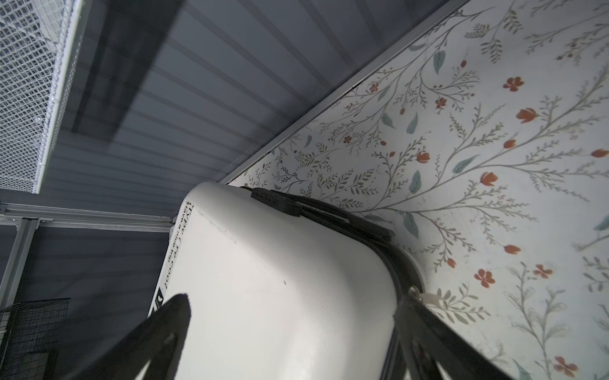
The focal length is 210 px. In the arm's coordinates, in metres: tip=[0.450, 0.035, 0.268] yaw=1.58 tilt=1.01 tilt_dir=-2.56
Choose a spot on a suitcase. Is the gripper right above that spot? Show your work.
Suitcase: pixel (286, 280)
Going straight down, the gripper lands at: (371, 287)
Error right in the picture ~ -0.044 m
Error up in the picture ~ 0.006 m
Picture right, in the arm's axes = (cos(yaw), sin(yaw)) = (cos(1.58), sin(1.58)) = (-0.009, 1.000)
Picture up, in the arm's axes = (-sin(yaw), cos(yaw)) = (-1.000, -0.009)
Move = error right * picture right + error up * picture up = -0.044 * (-0.009, 1.000) + 0.006 * (-1.000, -0.009) = (-0.006, -0.044) m
Goal = tip + move = (0.450, 0.035) + (-0.006, -0.044) = (0.444, -0.009) m
Length of the move = sqrt((-0.006)**2 + (-0.044)**2) = 0.044 m
Lined up (within 0.02 m)? 0.044 >= 0.02, so no
